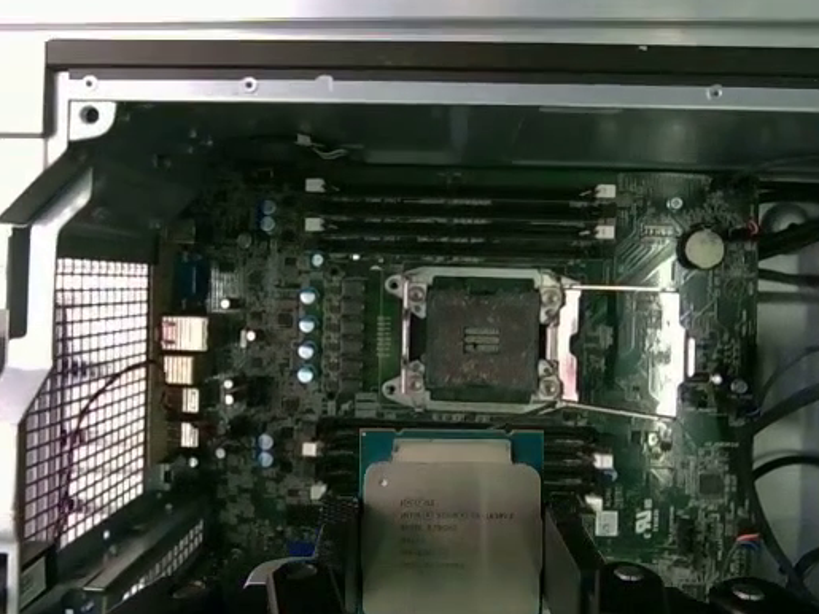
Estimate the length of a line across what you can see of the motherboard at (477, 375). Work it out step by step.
True size ≈ 28.4 cm
Endpoints: (207, 365), (749, 386)
Size in pixels = √((749 − 207)² + (386 − 365)²) = 542 px
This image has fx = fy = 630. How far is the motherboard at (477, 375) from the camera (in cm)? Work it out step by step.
Depth = focal length × true size ÷ size in pixels = 630 × 28.4 ÷ 542 = 33.0 cm
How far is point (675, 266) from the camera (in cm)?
32.9
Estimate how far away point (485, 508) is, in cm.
15.0
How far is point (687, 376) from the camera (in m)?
0.28
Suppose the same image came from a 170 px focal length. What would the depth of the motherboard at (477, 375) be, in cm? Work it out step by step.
Depth = focal length × true size ÷ size in pixels = 170 × 28.4 ÷ 542 = 8.9 cm
